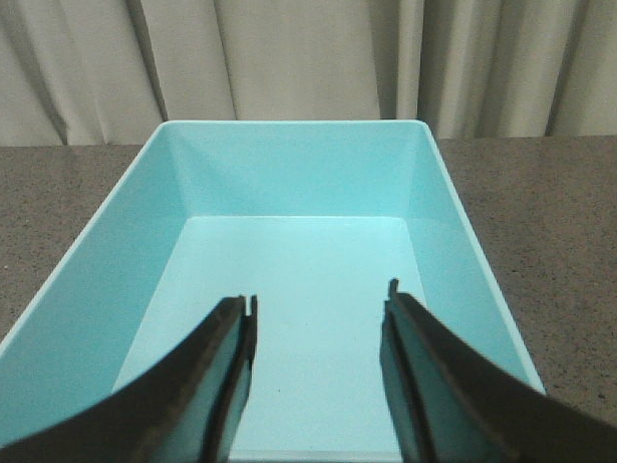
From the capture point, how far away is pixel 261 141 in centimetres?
44.2

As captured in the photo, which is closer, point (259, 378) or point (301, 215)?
point (259, 378)

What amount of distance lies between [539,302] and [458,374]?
13.73 inches

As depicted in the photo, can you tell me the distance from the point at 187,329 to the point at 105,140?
1.206 ft

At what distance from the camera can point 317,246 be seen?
448mm

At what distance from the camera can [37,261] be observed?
1.453ft

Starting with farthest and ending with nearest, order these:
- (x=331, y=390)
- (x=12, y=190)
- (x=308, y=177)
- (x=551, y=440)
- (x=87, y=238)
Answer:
(x=12, y=190) → (x=308, y=177) → (x=331, y=390) → (x=87, y=238) → (x=551, y=440)

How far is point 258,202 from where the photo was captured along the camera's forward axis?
480 mm

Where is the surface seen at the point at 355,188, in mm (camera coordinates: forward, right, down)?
(466, 45, -41)

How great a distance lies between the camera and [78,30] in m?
0.54

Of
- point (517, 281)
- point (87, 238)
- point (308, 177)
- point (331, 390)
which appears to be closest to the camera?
point (87, 238)

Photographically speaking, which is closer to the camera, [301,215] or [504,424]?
[504,424]

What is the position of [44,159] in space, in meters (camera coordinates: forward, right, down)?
(0.608, -0.323, -0.089)

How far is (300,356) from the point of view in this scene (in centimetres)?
34.7

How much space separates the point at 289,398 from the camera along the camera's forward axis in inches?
12.60

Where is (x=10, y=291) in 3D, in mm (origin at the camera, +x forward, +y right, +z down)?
(411, -244, 49)

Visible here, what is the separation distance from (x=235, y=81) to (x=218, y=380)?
0.56 metres

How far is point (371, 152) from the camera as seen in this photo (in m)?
0.44

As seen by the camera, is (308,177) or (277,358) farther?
(308,177)

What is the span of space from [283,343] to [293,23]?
37.9 centimetres

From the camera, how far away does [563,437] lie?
6.2 centimetres

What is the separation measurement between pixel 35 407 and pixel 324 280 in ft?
0.73

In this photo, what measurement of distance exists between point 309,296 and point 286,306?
21mm
